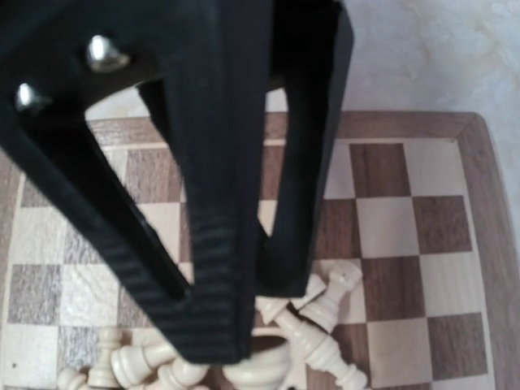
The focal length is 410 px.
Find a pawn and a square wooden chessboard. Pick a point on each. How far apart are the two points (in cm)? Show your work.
Pawn: at (322, 310), depth ~ 17.2 cm
Square wooden chessboard: at (414, 213), depth ~ 20.3 cm
Difference in the image plane ~ 6.6 cm
Depth difference = 20.3 - 17.2 = 3.1 cm
Straight-line distance = sqrt(difference in the image plane**2 + depth difference**2) = sqrt(6.6**2 + 3.1**2) = 7.3 cm
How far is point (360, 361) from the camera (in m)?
0.179
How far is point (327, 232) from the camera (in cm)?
19.9
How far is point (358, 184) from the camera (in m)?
0.208
